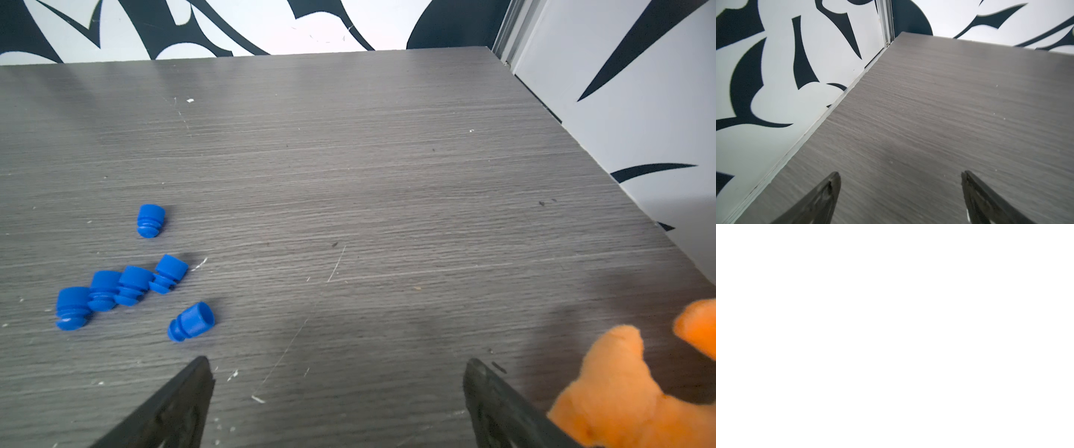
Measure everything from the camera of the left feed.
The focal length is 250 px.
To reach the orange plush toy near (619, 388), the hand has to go right.
